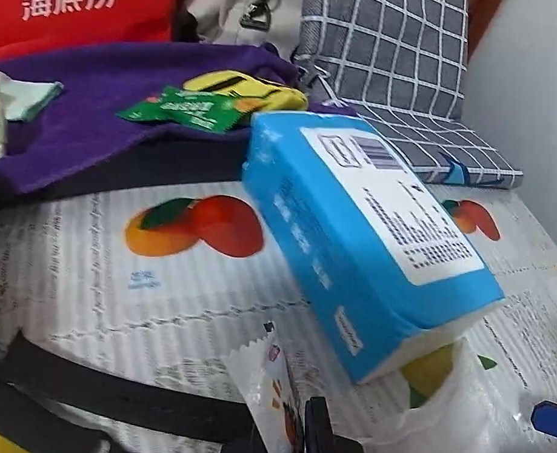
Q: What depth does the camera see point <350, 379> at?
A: 173 millimetres
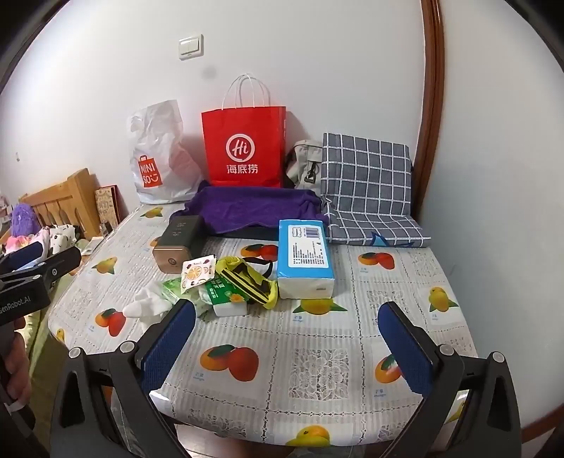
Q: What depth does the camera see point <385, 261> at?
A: 428 millimetres
